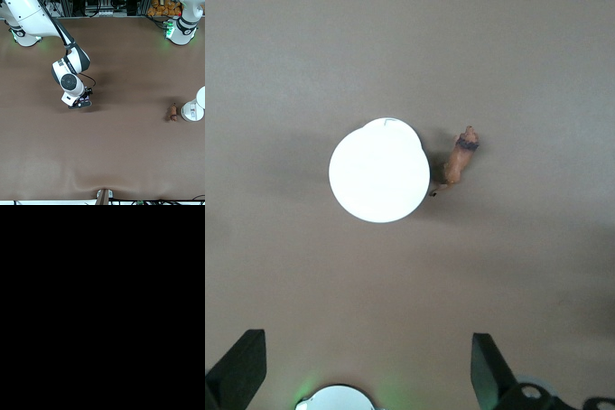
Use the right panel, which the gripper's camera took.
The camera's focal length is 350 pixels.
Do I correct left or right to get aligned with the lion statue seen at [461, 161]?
It's right for the lion statue seen at [461, 161].
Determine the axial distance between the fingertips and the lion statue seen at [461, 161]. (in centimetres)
About 40.9 cm.
